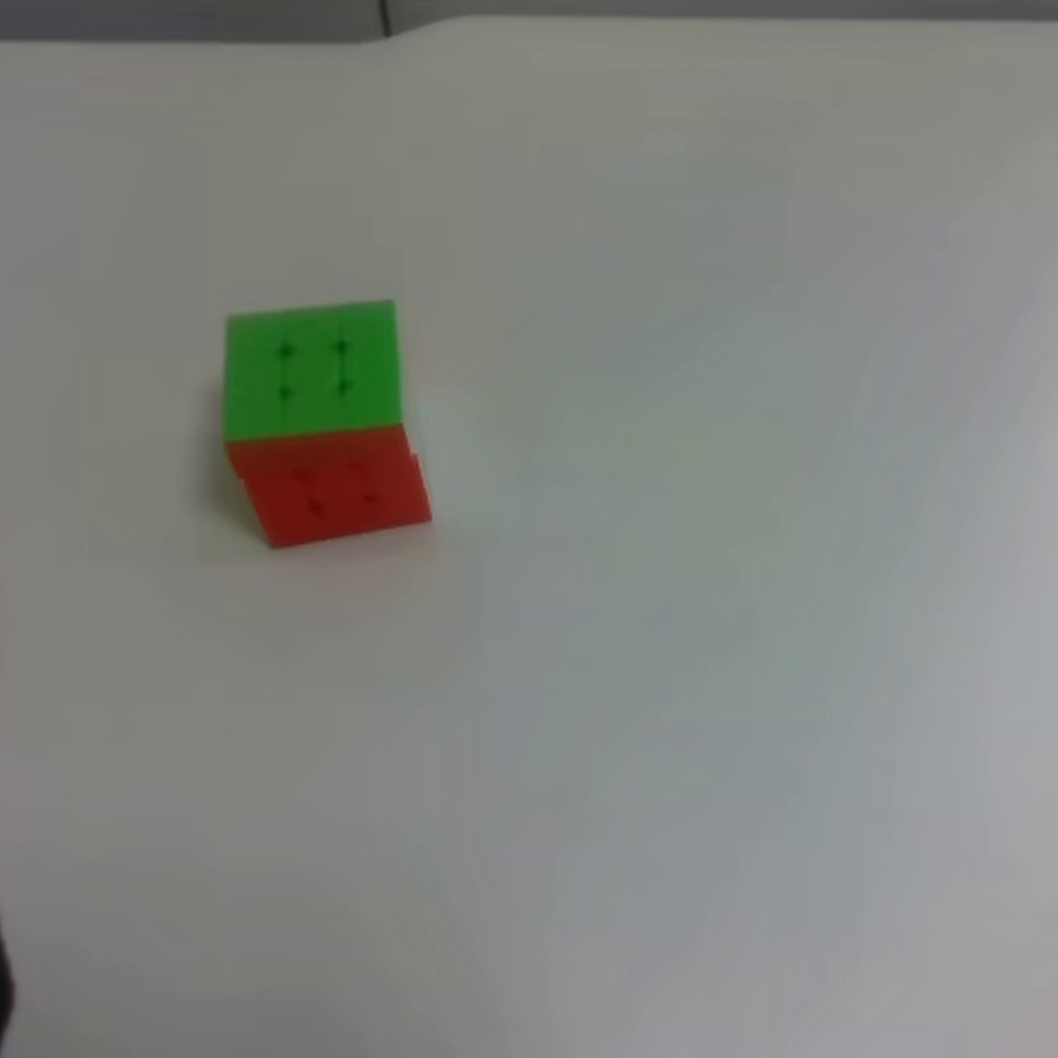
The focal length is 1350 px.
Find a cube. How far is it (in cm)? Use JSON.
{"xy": [322, 457], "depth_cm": 41.9}
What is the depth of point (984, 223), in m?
0.543
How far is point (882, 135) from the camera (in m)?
0.576
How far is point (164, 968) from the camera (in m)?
0.369
